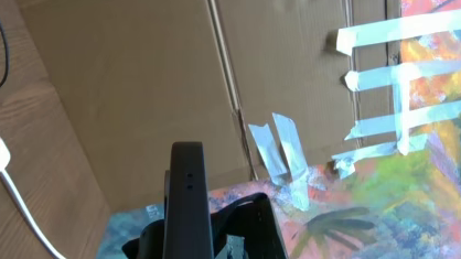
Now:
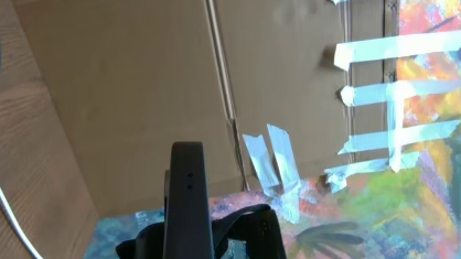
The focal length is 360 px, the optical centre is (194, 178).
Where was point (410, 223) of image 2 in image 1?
[421, 206]
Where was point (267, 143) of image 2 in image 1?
[273, 132]
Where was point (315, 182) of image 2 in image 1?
[324, 169]
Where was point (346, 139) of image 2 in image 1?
[353, 124]
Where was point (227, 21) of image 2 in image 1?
[228, 12]
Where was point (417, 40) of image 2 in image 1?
[420, 20]
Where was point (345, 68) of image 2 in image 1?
[348, 53]
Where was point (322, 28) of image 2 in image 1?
[323, 14]
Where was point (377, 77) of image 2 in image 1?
[381, 60]
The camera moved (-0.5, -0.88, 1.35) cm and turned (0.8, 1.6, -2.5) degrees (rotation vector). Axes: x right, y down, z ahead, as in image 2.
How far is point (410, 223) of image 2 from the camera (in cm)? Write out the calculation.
In image 1: (421, 206)
Lens distortion: small
With the camera's turn undone = (421, 206) rotated by (-0.8, -1.6, 2.5) degrees = (406, 220)
Disparity in x = 406 - 410 = -4 px, too small to triangulate
Depth ≈ 110.5 cm
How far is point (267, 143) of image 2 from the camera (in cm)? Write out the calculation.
In image 1: (273, 132)
Lens distortion: small
With the camera's turn undone = (273, 132) rotated by (-0.8, -1.6, 2.5) degrees = (264, 141)
Disparity in x = 264 - 267 = -3 px, too small to triangulate
Depth ≈ 97.1 cm
